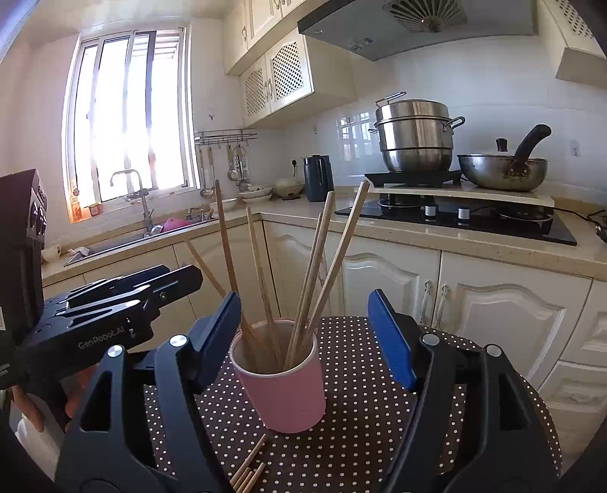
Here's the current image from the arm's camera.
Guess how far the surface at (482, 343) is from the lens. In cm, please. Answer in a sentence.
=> As far as I can tell, the surface at (482, 343) is 41.4 centimetres from the camera.
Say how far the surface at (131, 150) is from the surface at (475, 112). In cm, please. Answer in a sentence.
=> The estimated distance from the surface at (475, 112) to the surface at (131, 150) is 190.7 centimetres.
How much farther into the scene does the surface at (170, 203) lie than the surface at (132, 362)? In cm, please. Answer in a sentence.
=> Seen from the camera, the surface at (170, 203) lies further off than the surface at (132, 362) by about 123.4 centimetres.
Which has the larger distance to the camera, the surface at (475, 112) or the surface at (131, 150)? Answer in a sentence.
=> For the surface at (475, 112) versus the surface at (131, 150), the deeper object is the surface at (131, 150).
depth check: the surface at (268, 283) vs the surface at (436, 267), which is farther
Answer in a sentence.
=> Between the surface at (436, 267) and the surface at (268, 283), the one that lies farther from the camera is the surface at (268, 283).
